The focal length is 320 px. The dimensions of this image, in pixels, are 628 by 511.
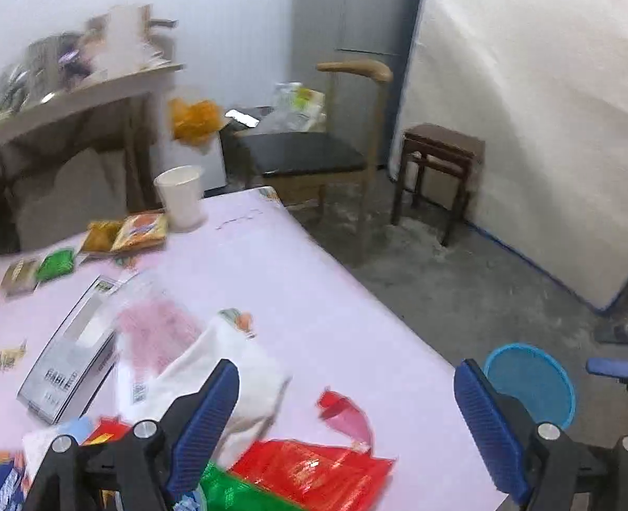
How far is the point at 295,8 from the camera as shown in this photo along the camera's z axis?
1.576 m

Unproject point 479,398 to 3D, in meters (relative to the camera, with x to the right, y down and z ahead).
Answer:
(0.048, 0.041, 0.079)

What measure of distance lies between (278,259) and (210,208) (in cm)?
19.5

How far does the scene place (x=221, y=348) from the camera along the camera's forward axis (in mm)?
272

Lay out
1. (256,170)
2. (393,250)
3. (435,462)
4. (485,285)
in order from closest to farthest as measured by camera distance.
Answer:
(435,462)
(256,170)
(485,285)
(393,250)

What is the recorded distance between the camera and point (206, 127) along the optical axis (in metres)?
1.433

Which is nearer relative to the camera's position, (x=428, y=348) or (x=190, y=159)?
(x=428, y=348)

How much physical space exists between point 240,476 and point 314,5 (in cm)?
201.7

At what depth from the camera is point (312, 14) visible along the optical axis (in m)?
1.473

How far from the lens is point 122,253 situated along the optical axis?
0.421 metres

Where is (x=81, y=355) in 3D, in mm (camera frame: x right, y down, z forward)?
(-228, 89, 242)

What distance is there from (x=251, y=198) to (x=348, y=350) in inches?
14.38

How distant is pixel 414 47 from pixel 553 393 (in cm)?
167.8

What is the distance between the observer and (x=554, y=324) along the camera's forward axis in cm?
93.8

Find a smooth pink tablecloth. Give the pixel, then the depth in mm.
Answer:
(342, 329), 330 mm

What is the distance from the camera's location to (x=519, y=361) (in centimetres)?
62.6

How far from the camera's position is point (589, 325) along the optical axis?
0.929 meters

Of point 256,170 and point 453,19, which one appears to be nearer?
point 256,170
